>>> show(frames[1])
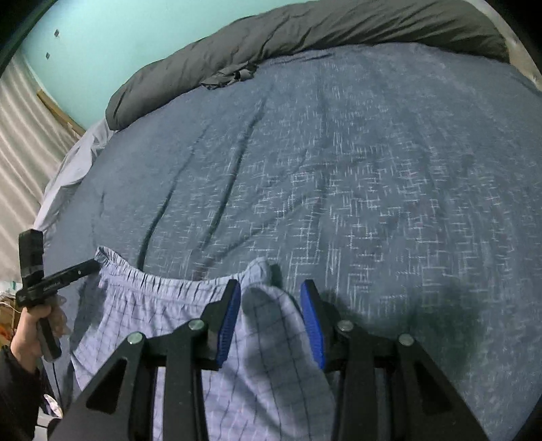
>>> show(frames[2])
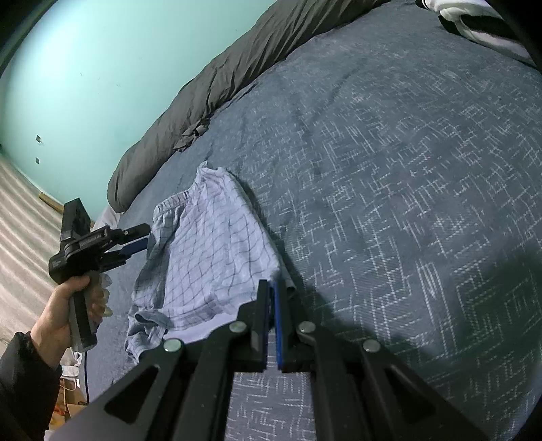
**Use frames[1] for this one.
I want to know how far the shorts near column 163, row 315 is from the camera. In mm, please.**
171 mm

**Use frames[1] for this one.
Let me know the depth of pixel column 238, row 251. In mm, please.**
186 mm

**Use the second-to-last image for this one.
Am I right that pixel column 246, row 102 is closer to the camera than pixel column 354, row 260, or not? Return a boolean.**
false

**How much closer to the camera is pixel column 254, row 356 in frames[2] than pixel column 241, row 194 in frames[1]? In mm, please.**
155 mm

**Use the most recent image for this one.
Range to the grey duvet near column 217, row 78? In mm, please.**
601 mm

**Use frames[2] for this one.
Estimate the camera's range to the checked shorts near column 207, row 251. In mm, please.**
211 mm

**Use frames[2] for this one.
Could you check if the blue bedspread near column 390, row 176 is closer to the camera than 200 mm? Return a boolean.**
true

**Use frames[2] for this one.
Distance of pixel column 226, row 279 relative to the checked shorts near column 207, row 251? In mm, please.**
54 mm

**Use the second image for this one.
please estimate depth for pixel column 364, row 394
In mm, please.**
49 mm

